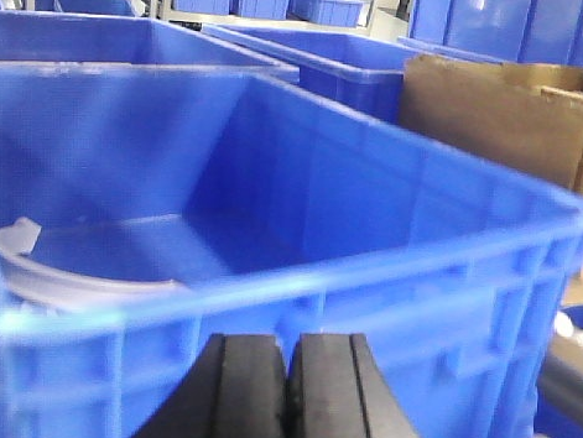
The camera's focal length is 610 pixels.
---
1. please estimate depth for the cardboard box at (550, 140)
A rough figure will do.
60 centimeters.
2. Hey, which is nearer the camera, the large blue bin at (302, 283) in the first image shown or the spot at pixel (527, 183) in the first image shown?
The large blue bin at (302, 283) in the first image shown.
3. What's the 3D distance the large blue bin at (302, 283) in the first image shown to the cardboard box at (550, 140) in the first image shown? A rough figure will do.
45 centimeters.
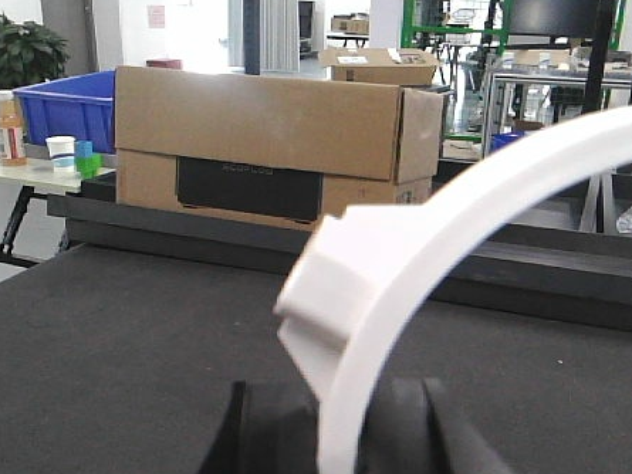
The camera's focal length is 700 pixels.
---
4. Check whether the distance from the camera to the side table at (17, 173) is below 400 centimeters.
Yes.
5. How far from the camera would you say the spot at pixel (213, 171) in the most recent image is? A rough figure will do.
106 centimeters.
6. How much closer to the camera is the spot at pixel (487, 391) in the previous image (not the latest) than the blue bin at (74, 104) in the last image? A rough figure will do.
140 centimeters.
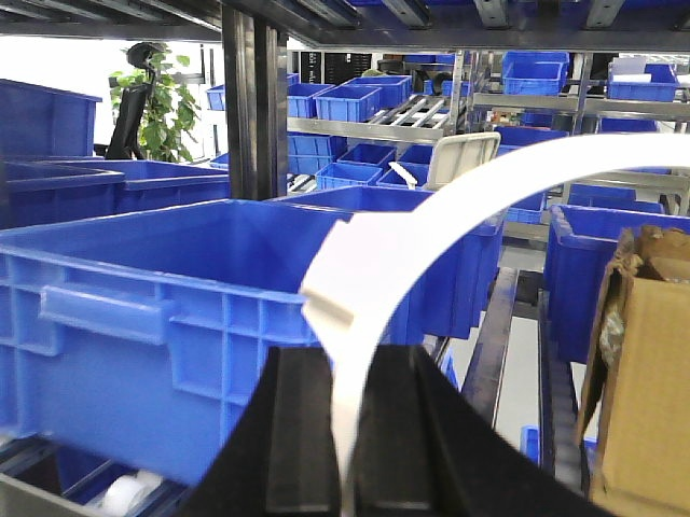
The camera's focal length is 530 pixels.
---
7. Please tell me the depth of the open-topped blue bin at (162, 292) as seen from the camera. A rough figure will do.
35 centimeters.
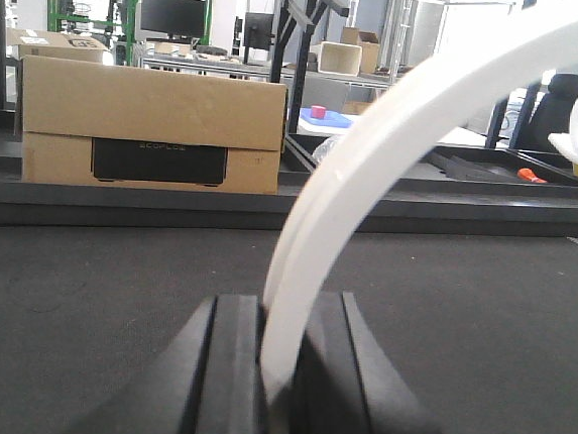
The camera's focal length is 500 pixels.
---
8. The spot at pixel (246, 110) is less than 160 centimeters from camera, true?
Yes.
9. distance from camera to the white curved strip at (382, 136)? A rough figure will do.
9 centimeters.
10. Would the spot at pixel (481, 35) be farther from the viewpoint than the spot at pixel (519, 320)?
No.
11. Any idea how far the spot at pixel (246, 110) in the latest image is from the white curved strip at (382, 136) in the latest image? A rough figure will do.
85 centimeters.
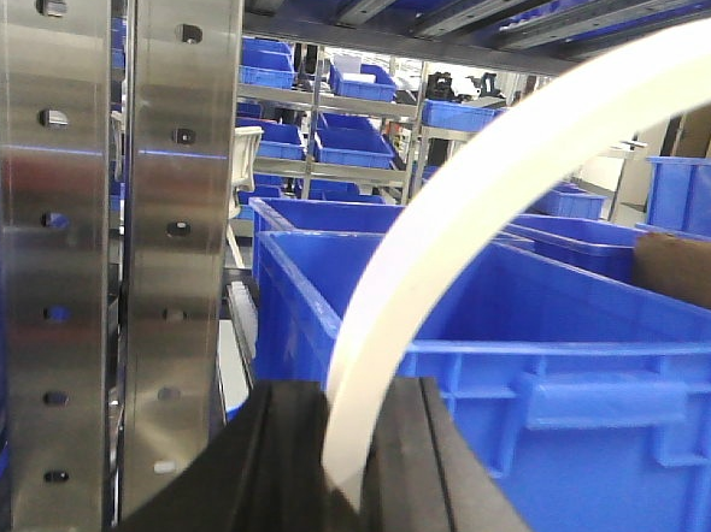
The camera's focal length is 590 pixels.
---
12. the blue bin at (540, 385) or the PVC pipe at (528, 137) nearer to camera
The PVC pipe.
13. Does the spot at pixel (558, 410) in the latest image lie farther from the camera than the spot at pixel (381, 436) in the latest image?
Yes.
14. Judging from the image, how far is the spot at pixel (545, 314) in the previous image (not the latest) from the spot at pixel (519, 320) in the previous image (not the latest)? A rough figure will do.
6 centimeters.
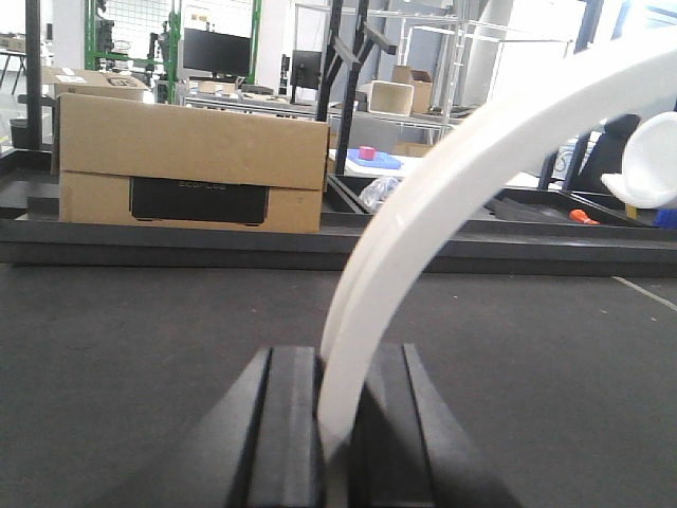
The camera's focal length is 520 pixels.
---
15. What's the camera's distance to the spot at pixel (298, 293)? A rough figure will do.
92 centimeters.
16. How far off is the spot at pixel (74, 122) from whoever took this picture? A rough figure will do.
86 centimeters.
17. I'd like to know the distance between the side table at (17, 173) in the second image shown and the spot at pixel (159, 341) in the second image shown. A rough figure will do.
111 centimeters.
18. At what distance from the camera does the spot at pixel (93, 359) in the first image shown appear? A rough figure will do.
21 centimeters.
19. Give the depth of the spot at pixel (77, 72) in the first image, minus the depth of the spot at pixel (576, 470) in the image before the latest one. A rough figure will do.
19 centimeters.
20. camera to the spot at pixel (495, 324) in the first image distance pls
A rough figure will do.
34 centimeters.
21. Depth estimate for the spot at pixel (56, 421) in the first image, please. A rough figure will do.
22 centimeters.
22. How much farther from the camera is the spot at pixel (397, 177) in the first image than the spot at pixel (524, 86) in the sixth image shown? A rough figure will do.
39 centimeters.
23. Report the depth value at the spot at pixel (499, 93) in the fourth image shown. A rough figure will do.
8 centimeters.
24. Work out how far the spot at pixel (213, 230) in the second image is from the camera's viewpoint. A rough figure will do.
106 centimeters.
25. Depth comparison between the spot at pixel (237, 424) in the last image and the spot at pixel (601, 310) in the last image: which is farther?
The spot at pixel (601, 310) in the last image.
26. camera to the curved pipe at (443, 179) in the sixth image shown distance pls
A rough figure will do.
9 centimeters.
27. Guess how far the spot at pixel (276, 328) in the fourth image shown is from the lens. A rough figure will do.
9 centimeters.
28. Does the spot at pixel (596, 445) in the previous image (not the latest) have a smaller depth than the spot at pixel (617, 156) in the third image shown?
No.
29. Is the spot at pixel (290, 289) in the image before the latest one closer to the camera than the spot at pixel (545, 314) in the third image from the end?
Yes.
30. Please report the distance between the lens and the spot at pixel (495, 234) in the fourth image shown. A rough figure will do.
115 centimeters.
